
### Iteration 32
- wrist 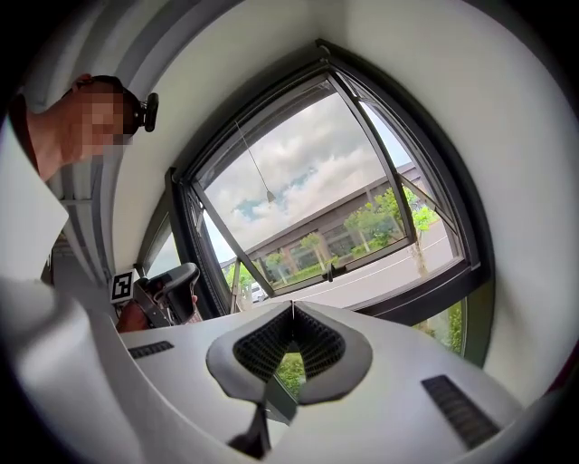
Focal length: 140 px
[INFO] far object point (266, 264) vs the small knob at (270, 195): point (266, 264)
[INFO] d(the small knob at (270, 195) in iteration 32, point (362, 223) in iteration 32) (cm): 40.6

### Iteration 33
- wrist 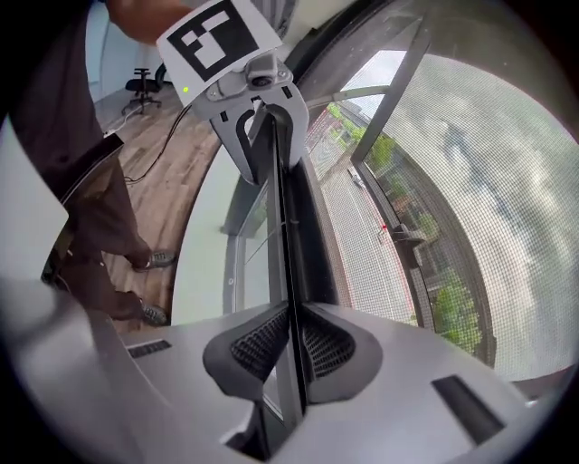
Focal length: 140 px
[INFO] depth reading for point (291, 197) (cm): 15.1
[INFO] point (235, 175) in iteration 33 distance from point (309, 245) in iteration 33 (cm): 138.3
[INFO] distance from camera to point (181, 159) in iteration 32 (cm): 49.2
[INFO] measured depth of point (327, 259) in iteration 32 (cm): 61.7
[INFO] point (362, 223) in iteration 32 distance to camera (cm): 53.0
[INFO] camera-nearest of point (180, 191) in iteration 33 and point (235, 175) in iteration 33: point (180, 191) in iteration 33
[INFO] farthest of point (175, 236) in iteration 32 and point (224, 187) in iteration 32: point (224, 187) in iteration 32
